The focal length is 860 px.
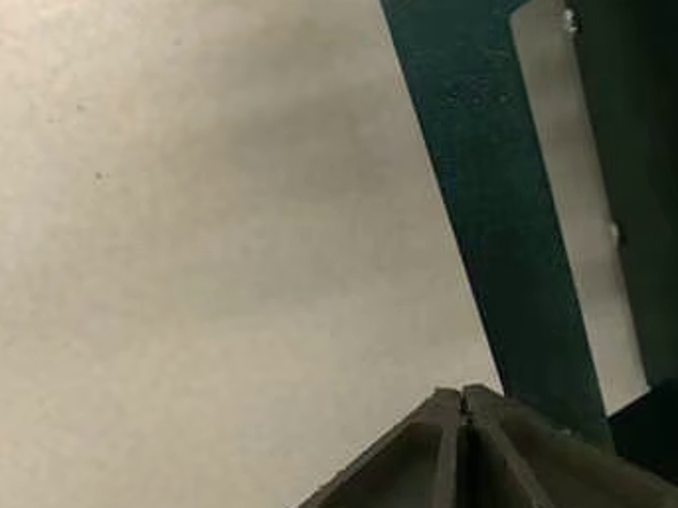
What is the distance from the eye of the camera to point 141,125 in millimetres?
210

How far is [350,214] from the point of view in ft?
0.727

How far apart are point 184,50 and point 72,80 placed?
2.7 cm

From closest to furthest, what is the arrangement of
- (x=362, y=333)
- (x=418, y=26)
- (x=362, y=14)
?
(x=418, y=26) → (x=362, y=14) → (x=362, y=333)

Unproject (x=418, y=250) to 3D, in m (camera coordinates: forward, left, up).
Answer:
(0.227, -0.021, 0.001)

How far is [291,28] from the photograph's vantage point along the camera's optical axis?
0.200m

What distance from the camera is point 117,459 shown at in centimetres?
25.4

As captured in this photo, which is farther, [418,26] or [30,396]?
[30,396]

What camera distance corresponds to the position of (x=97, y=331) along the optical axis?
234mm

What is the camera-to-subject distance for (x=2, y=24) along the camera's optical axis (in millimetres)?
199

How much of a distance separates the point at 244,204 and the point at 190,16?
0.156ft

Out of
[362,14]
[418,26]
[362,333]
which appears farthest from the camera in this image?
[362,333]

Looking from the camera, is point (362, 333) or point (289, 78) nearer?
point (289, 78)

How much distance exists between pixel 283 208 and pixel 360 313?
3.7cm

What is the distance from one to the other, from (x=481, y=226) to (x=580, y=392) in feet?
0.118

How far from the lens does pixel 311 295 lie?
23.2cm

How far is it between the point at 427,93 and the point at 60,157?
0.406ft

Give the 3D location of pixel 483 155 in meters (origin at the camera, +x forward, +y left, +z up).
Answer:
(0.121, -0.021, 0.014)

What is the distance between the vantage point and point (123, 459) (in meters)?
0.254

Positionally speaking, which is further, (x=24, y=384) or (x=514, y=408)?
(x=24, y=384)

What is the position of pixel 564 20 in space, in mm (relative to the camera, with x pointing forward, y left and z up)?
(196, -52, 54)

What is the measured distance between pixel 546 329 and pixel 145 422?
0.487 feet

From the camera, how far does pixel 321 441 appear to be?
0.254 m
